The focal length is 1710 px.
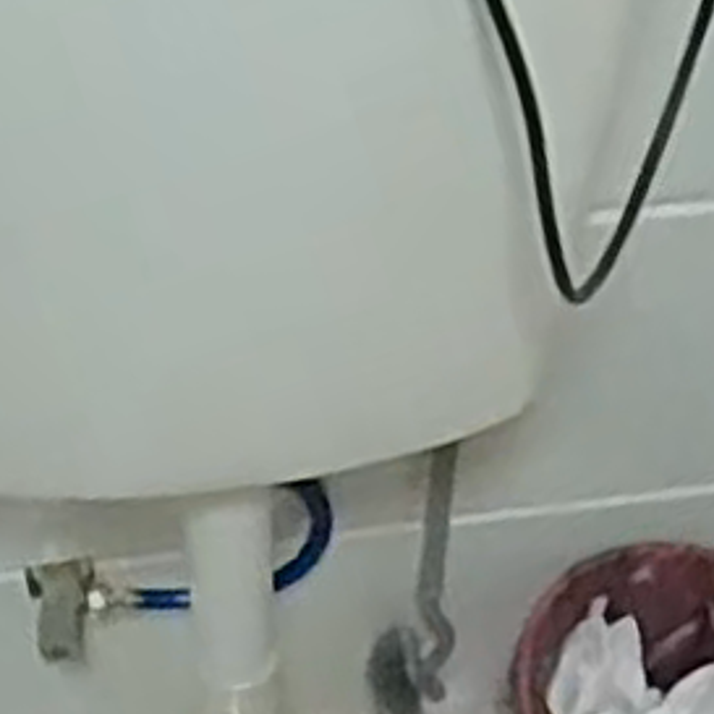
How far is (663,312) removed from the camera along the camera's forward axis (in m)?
1.244

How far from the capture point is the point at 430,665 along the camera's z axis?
48.88 inches

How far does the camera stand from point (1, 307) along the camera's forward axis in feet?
2.582

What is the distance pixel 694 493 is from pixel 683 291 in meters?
0.149

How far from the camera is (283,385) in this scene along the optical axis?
0.888m

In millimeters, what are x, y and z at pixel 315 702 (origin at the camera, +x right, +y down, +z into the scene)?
(-31, 259, 1280)

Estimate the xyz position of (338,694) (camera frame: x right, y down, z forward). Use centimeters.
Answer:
(-1.4, 25.4, 128.2)

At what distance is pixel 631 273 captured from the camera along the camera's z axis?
1.246m

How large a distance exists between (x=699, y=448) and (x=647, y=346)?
84 mm

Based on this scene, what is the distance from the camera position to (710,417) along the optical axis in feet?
4.089

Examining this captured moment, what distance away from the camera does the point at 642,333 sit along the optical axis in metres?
1.246

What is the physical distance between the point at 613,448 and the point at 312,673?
280mm

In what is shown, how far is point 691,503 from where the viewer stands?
1259 mm

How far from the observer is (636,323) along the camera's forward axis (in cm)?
124.3

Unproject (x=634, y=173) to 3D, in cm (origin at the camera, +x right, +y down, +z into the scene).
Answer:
(13.4, -8.8, 82.7)
